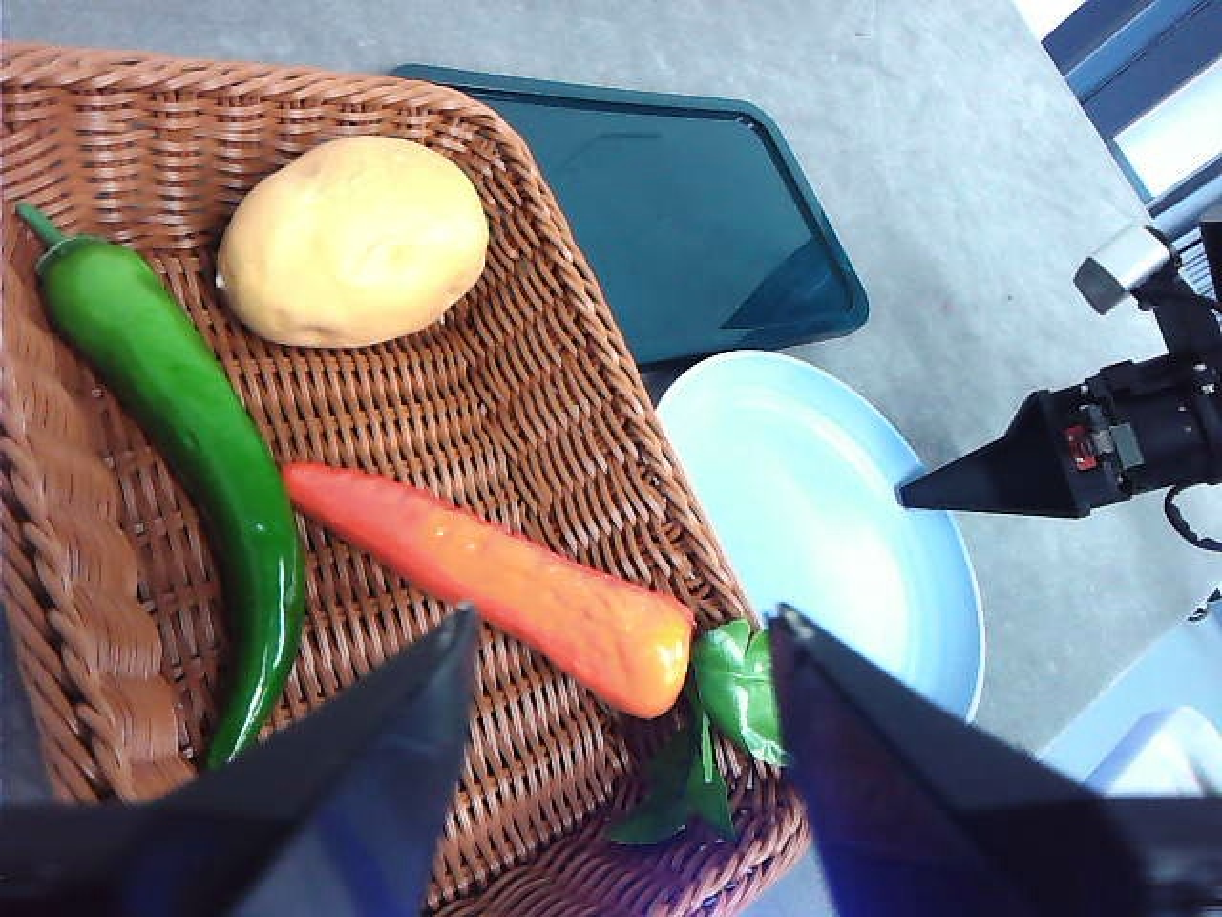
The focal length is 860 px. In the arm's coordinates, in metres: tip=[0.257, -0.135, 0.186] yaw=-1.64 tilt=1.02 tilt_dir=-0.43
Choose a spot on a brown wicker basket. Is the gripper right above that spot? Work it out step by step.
Brown wicker basket: at (575, 409)
Where the gripper would land: (328, 846)
Offset right in the image ≈ 0.052 m
Offset up in the image ≈ 0.146 m
Image right, in the arm's axes = (cos(yaw), sin(yaw)) = (cos(-1.64), sin(-1.64)) = (-0.069, -0.998)
Image up, in the arm's axes = (-sin(yaw), cos(yaw)) = (0.998, -0.069)
Move = offset right × image right + offset up × image up = 0.052 × (-0.069, -0.998) + 0.146 × (0.998, -0.069) = (0.142, -0.062) m
Goal = tip + move = (0.257, -0.135) + (0.142, -0.062) = (0.399, -0.197) m
Length of the move = √(0.142² + (-0.062)²) = 0.155 m
Lined up (within 0.02 m)? 0.155 ≥ 0.02, so no
